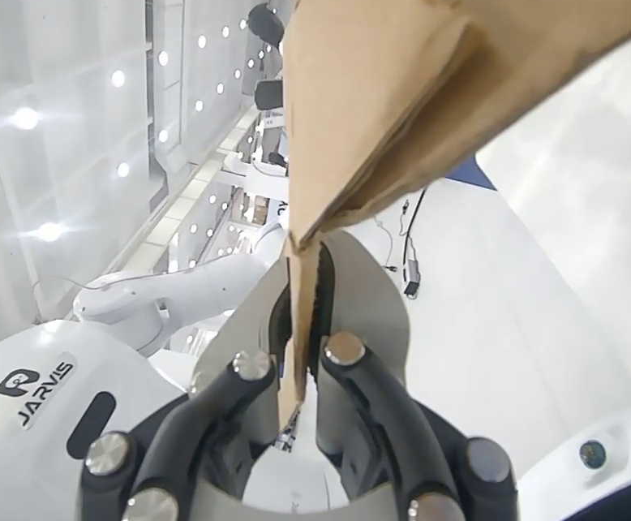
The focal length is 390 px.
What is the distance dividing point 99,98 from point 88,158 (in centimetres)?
79.3

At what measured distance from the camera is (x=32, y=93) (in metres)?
3.764

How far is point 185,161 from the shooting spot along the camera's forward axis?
655.1cm

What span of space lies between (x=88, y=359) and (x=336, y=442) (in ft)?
1.283

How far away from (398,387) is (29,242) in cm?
525.8

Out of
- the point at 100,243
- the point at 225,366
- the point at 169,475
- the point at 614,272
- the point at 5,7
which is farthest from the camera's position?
the point at 100,243

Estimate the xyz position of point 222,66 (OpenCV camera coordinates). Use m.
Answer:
(-1.626, -3.526, 6.870)

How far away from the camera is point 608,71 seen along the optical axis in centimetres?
41.4

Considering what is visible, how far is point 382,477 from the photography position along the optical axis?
7.1 centimetres

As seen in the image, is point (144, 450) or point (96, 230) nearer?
point (144, 450)

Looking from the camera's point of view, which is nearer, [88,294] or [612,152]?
[612,152]

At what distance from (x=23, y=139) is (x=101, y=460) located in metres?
4.990

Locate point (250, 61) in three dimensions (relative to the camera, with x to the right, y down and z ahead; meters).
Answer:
(-1.194, -3.847, 7.328)

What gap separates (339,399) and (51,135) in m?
5.262

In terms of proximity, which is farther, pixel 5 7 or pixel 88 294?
pixel 5 7

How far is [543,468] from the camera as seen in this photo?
0.801 meters

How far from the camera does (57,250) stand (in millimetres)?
4625

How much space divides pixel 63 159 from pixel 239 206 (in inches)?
106.40

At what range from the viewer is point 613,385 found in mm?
1099

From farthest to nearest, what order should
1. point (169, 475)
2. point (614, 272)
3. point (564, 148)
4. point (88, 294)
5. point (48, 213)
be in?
point (48, 213), point (88, 294), point (564, 148), point (614, 272), point (169, 475)

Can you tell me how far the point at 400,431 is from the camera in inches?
2.85

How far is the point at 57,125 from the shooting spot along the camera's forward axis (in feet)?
13.868

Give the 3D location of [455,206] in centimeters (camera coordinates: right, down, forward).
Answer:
(87.2, -33.7, 246.3)
